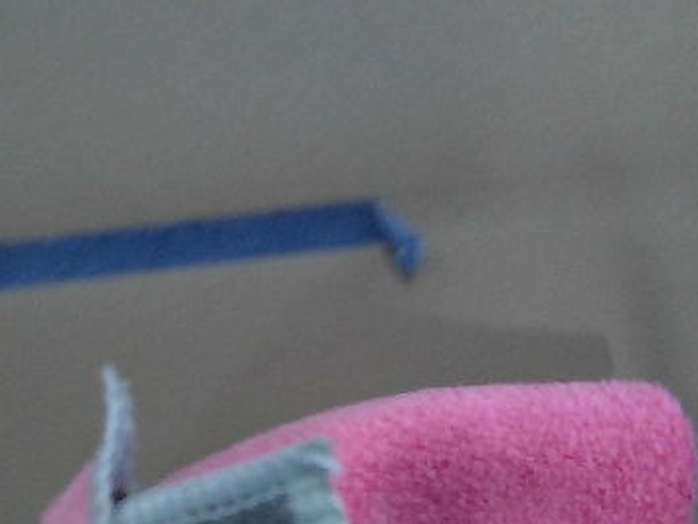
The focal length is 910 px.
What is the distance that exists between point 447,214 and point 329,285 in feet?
0.093

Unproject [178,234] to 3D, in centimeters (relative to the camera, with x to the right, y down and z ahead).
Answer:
(-3.4, -0.6, 18.4)

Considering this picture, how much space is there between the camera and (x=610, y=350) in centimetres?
19.8

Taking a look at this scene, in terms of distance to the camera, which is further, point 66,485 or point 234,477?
point 66,485

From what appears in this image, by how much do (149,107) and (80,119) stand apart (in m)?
0.014

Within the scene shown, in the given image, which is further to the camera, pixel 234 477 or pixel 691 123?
pixel 691 123

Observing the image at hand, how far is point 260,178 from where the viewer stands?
0.186 meters

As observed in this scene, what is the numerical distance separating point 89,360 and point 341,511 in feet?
0.203

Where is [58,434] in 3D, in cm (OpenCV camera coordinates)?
(-6.0, 3.6, 18.3)

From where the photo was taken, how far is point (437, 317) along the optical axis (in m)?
0.193

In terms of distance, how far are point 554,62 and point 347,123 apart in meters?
0.043

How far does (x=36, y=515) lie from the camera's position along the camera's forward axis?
0.183m

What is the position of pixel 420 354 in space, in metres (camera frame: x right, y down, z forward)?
(0.015, 0.019, 0.193)

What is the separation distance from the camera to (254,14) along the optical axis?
184mm

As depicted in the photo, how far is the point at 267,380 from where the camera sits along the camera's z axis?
0.619 feet

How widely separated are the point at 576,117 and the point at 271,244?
0.067 metres

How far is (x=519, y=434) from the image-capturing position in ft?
0.589

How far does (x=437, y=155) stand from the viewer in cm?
19.1

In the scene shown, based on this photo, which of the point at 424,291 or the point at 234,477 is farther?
the point at 424,291

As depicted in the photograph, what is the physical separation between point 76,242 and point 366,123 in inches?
2.50

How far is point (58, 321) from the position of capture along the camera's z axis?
0.182m
